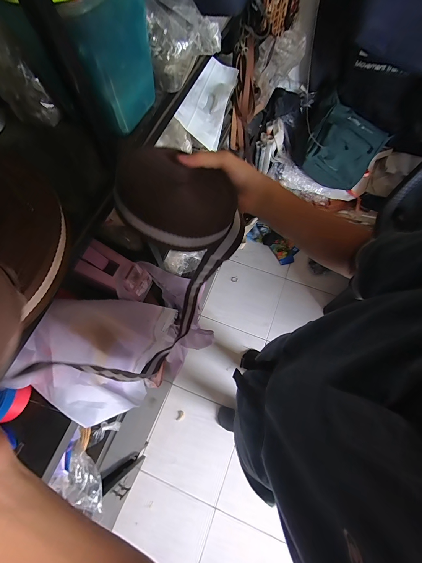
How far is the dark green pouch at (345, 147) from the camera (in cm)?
116.8
